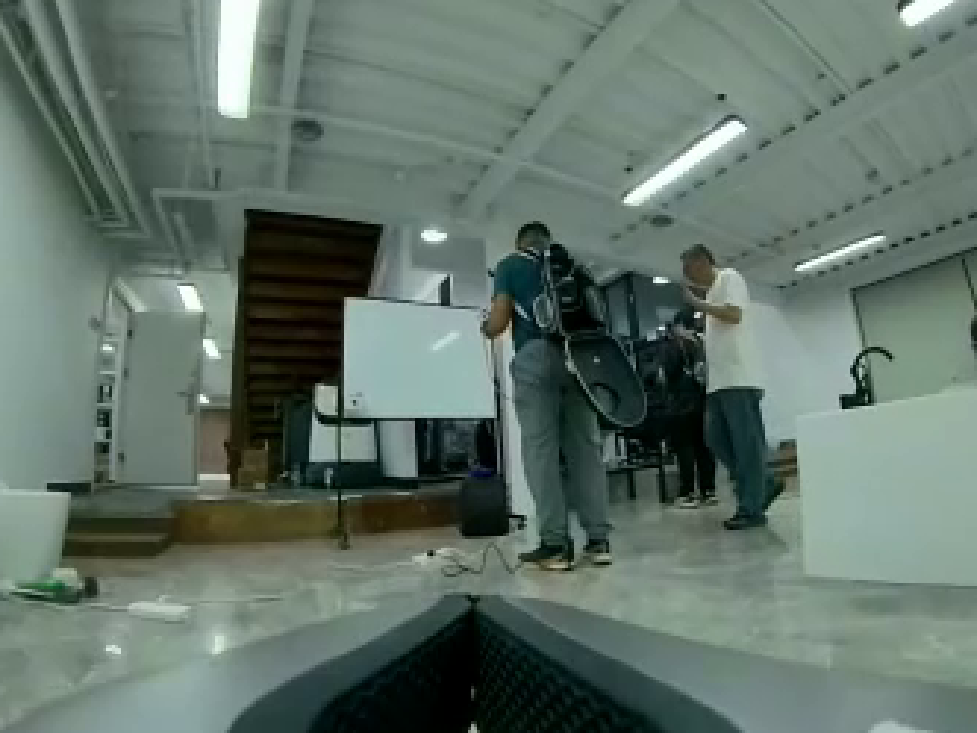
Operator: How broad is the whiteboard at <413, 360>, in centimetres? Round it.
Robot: 108 cm
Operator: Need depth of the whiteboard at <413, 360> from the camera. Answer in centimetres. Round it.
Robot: 310 cm
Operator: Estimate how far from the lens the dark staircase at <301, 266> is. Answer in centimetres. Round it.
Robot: 404 cm
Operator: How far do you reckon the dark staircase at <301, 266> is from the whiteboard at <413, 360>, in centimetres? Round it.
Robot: 185 cm
